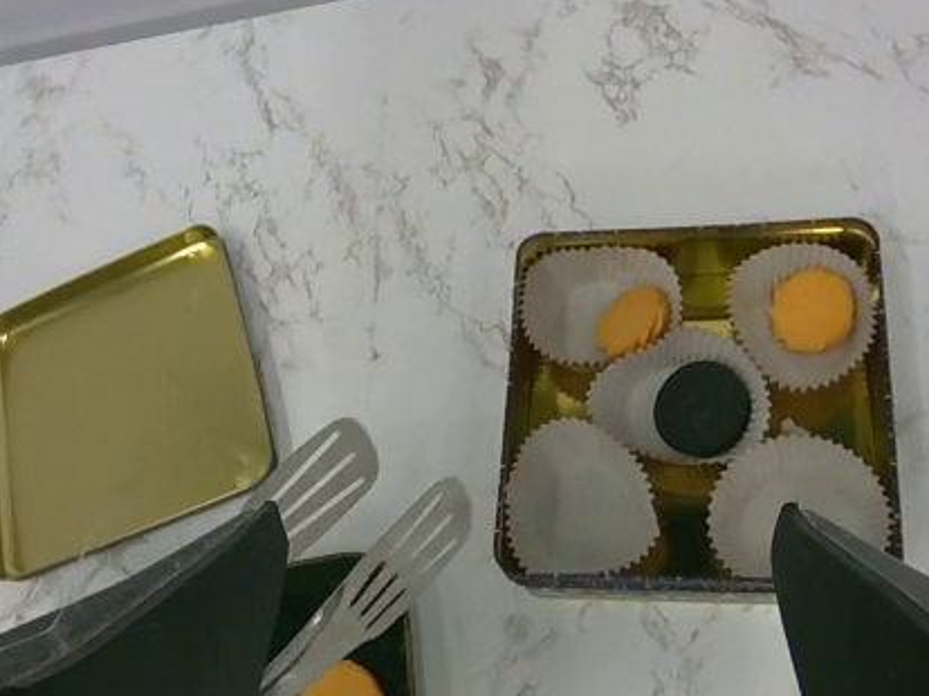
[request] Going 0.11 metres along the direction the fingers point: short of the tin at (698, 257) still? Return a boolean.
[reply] true
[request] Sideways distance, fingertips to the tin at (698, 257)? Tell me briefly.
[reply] Best guess: 0.085 metres to the right.
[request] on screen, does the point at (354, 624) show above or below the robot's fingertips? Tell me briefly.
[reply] The point at (354, 624) appears below the robot's fingertips in the picture.
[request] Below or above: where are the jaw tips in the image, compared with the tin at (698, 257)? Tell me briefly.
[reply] The jaw tips appear below the tin at (698, 257) in the image.
